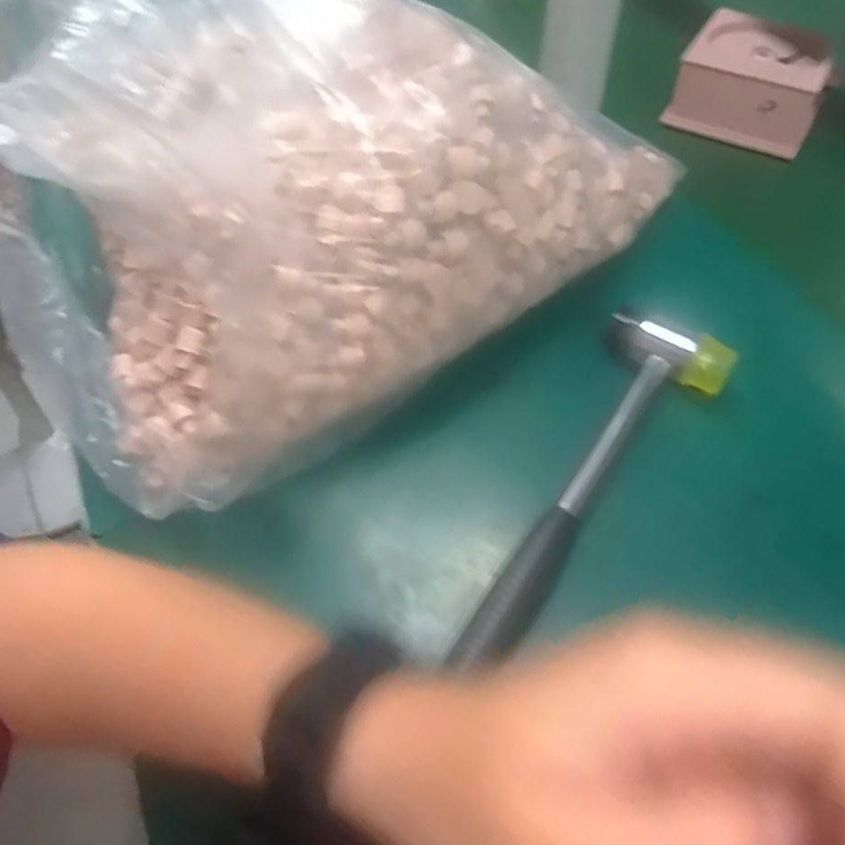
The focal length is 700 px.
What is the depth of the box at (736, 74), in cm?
57.6
